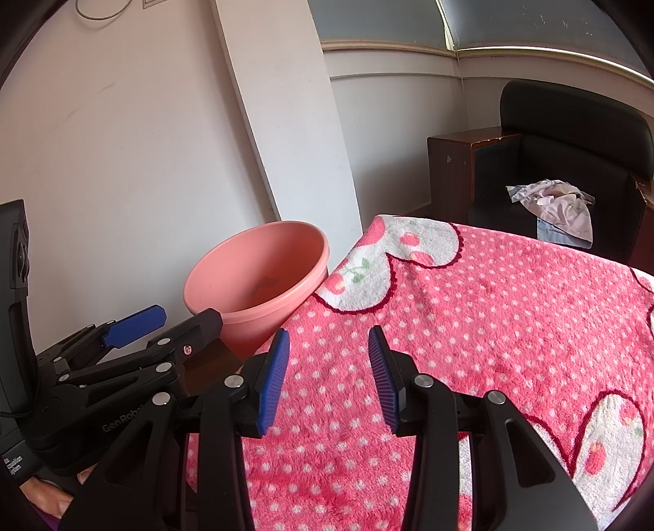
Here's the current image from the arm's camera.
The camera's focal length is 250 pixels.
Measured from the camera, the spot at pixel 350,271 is 324 millimeters away.
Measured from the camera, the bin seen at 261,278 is 484 millimeters away.
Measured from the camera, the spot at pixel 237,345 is 304 millimeters away.
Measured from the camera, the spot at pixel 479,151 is 618 millimeters away.
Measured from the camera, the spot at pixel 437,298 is 256 millimeters away.
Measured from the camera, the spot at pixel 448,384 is 179 millimeters away.
